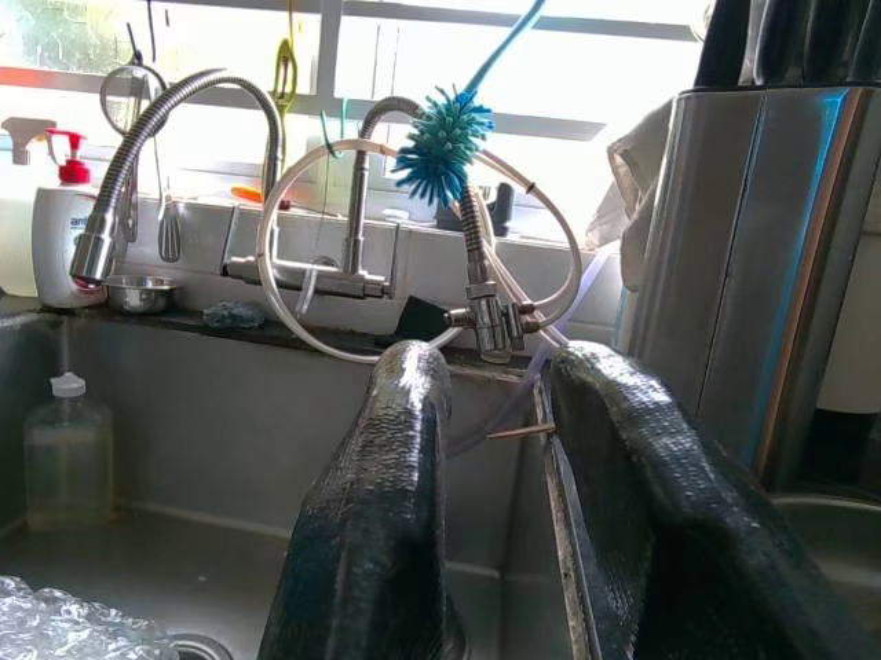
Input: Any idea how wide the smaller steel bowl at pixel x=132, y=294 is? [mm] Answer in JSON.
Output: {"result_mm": 71}
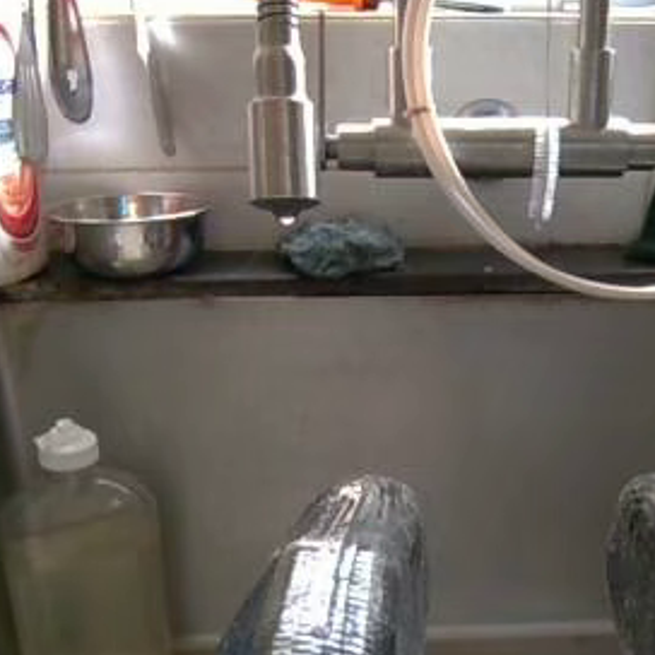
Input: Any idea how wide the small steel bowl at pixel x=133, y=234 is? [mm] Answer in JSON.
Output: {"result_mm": 81}
